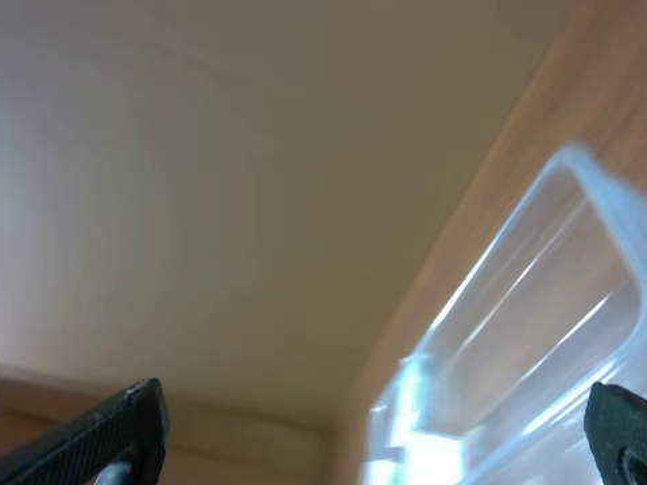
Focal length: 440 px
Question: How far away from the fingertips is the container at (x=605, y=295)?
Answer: 0.271 m in a straight line.

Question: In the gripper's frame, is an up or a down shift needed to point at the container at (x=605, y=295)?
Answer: Move down.

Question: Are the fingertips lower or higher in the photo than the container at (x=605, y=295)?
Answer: The fingertips are lower in the photo.

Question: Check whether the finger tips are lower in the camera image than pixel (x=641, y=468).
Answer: No.

